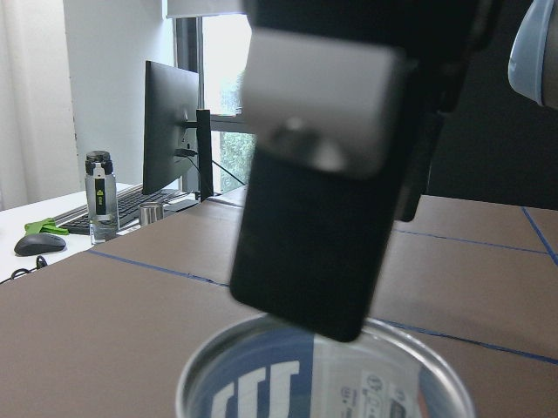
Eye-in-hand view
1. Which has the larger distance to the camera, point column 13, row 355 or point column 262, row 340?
Point column 13, row 355.
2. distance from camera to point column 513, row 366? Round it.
About 18 in.
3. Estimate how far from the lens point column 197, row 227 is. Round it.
About 34 in.
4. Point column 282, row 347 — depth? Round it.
About 8 in.
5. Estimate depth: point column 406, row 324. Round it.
About 21 in.
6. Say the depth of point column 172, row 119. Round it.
About 44 in.
